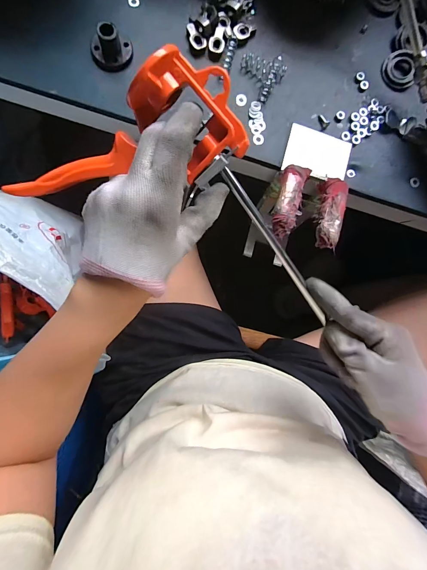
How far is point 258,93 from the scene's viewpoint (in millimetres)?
327

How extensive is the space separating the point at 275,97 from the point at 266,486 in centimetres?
39.4

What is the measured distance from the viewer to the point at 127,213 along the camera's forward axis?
182mm

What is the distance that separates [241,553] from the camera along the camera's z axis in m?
0.178

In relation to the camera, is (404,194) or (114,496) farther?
(404,194)

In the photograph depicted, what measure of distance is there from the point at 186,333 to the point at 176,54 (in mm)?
315

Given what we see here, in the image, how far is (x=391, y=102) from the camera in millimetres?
354

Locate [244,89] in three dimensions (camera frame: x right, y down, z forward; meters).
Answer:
(0.036, -0.226, 0.329)

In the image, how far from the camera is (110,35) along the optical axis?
0.294 meters

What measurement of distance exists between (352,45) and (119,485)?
52.2 centimetres

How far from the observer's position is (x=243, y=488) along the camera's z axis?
8.38 inches

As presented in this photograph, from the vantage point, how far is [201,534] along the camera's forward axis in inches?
7.07

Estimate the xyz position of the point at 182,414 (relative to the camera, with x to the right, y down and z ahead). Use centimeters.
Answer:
(-3.5, 14.8, 32.5)

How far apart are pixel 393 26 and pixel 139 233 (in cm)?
43.2

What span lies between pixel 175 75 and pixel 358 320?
22.6 centimetres

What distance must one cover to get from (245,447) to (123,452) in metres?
0.139

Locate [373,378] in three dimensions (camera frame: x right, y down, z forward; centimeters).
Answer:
(12.9, 7.5, 22.9)

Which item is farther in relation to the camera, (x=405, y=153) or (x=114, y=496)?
(x=405, y=153)

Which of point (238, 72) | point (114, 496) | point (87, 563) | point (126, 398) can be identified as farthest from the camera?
point (126, 398)

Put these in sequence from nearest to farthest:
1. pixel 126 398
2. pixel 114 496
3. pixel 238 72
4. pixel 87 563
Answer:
1. pixel 87 563
2. pixel 114 496
3. pixel 238 72
4. pixel 126 398

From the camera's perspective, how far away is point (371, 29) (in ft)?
1.159

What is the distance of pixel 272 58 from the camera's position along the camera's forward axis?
0.327 meters
